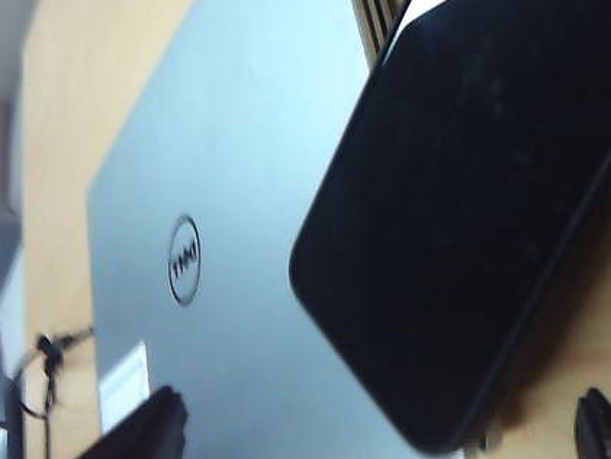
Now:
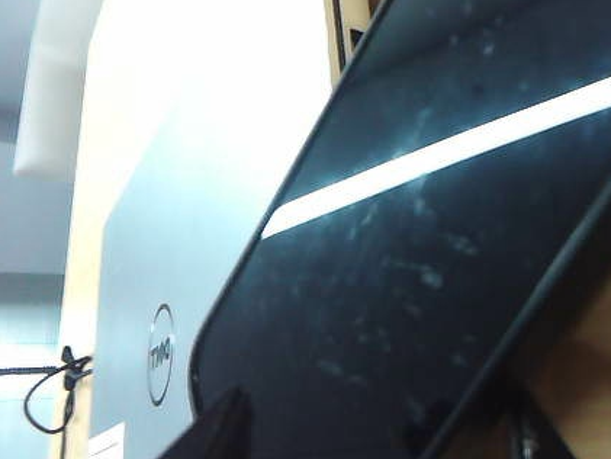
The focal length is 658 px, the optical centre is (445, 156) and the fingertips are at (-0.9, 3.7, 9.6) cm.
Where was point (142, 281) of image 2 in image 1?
[149, 212]
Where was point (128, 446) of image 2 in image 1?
[153, 358]
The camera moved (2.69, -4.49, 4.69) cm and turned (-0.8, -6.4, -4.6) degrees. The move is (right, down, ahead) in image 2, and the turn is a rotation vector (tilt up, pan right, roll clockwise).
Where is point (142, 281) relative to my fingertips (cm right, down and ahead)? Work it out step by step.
In image 1: (149, 212)
Lens distortion: small
With the camera's turn undone = (149, 212) rotated by (0.8, 6.4, 4.6) degrees = (231, 181)
Parallax in y = 181 - 281 = -100 px
Pixels from centre = 181 - 156 = 25 px
Depth = (focal length * move down - pixels from centre * move ahead) / parallax = (658 * (-4.49) - 25 * 4.69) / (-100) = (-2954.42 - 117.25) / (-100) = -3071.67 / (-100) = 30.7 cm
Right of the camera = (x - centre x) * depth / focal length = (142 - 445) * 30.7 / 658 = -14.1 cm
Down from the camera = (y - centre y) * depth / focal length = (281 - 156) * 30.7 / 658 = 5.8 cm
Offset = (right, down, depth) - fingertips = (-14.1, 5.8, 30.7) - (-0.9, 3.7, 9.6) = (-13.2, 2.1, 21.1) cm
Between the fingers? no
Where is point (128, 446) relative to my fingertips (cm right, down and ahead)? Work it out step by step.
In image 1: (153, 358)
Lens distortion: small
With the camera's turn undone = (153, 358) rotated by (0.8, 6.4, 4.6) degrees = (224, 320)
Parallax in y = 320 - 446 = -126 px
Pixels from centre = 320 - 156 = 164 px
Depth = (focal length * move down - pixels from centre * move ahead) / parallax = (658 * (-4.49) - 164 * 4.69) / (-126) = (-2954.42 - 769.16) / (-126) = -3723.58 / (-126) = 29.6 cm
Right of the camera ≈ -14.1 cm
Down from the camera ≈ 12.9 cm
Offset = (right, down, depth) - fingertips = (-14.1, 12.9, 29.6) - (-0.9, 3.7, 9.6) = (-13.2, 9.2, 20.0) cm
Between the fingers? no
